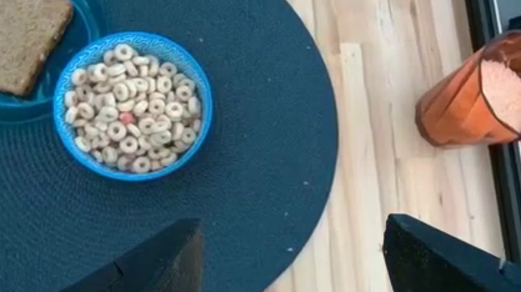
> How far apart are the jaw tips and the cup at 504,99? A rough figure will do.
The gap from the gripper tips to the cup at 504,99 is around 327 mm.
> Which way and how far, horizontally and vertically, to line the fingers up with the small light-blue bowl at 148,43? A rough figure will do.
The in-plane displacement between the gripper axis and the small light-blue bowl at 148,43 amounts to 103 mm left and 27 mm up.
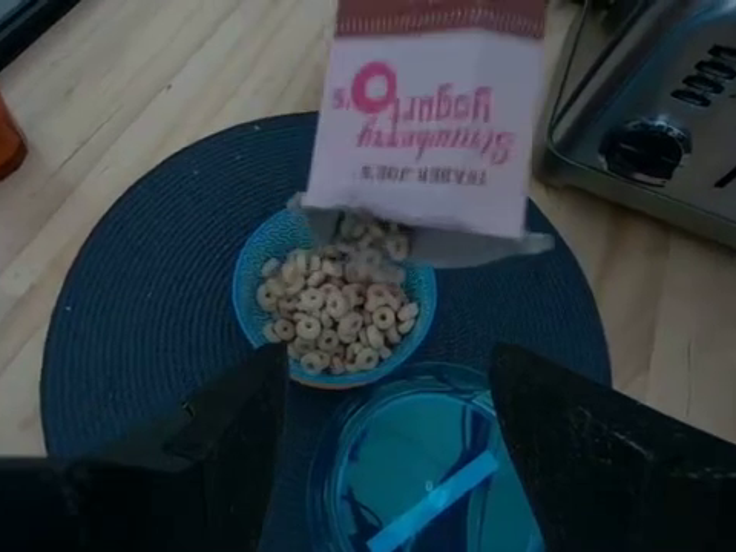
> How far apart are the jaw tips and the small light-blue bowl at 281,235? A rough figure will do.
The gap from the gripper tips to the small light-blue bowl at 281,235 is around 220 mm.
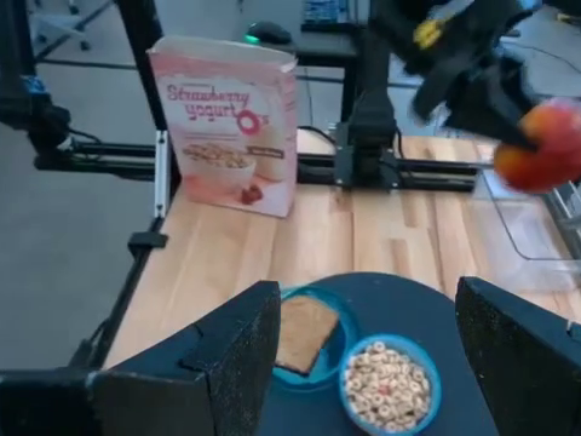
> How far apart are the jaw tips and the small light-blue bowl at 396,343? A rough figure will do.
The gap from the gripper tips to the small light-blue bowl at 396,343 is around 419 mm.
